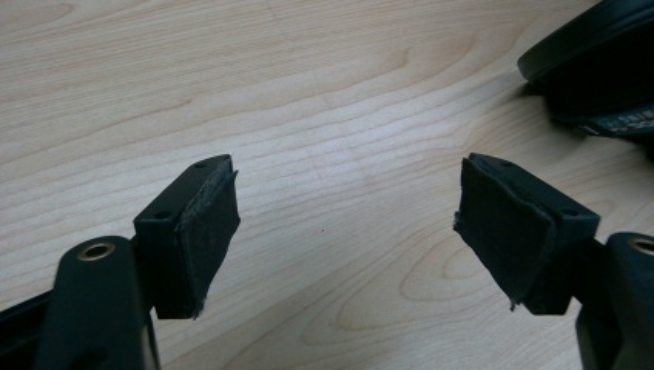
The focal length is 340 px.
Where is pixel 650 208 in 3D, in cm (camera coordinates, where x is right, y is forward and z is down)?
(16.7, 17.2, 1.2)

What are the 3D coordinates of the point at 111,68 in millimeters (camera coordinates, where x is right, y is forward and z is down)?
(-118, 181, -64)

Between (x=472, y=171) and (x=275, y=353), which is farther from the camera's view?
(x=275, y=353)

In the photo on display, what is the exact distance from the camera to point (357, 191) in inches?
6.34

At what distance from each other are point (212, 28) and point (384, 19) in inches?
4.37

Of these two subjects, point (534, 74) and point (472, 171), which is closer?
point (472, 171)

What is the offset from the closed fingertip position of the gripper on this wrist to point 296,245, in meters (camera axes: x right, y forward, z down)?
(-0.018, 0.039, 0.031)

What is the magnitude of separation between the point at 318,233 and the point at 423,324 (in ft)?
0.188

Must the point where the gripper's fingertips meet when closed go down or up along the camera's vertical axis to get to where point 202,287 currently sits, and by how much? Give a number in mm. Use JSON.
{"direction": "down", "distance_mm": 29}

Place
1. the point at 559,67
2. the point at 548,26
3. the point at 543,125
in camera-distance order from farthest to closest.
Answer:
the point at 548,26 → the point at 543,125 → the point at 559,67

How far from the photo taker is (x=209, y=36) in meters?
0.199

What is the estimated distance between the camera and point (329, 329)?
0.132m

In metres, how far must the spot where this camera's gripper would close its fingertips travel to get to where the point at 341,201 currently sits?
0.052

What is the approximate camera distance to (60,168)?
15.2 centimetres

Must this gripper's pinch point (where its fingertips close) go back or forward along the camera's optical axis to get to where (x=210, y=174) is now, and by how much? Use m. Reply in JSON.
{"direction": "back", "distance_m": 0.017}

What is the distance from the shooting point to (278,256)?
14.3cm

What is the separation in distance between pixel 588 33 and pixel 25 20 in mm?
295

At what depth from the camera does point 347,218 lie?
0.507 feet

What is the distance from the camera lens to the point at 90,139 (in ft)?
0.527

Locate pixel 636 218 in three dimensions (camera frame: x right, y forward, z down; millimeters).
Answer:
(157, 169, 17)

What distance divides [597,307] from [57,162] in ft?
0.663

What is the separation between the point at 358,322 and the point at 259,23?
0.596 ft

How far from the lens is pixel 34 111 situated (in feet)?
0.540

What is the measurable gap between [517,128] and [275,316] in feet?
0.537

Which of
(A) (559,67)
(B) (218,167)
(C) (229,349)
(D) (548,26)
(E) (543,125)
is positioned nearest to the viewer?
(B) (218,167)

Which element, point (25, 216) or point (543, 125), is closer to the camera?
point (25, 216)

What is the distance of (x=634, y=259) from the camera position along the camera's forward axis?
0.207 ft
